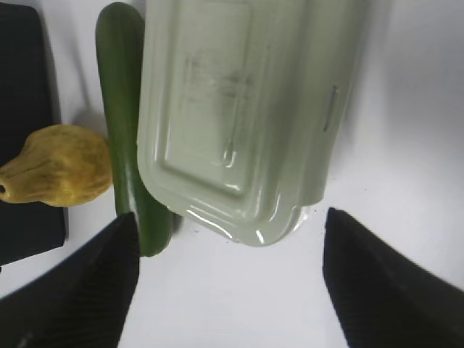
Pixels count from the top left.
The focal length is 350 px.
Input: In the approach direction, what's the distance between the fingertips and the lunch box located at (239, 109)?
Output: 4.9 centimetres
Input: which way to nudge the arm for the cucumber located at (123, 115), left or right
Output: left
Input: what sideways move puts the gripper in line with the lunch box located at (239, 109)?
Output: right 0.5 centimetres
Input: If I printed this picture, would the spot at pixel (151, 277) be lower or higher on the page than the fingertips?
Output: lower
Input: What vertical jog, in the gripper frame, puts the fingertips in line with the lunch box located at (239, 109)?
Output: up 3.0 centimetres
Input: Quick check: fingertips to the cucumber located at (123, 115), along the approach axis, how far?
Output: 12.6 centimetres
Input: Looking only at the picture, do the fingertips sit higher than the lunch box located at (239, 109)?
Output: no
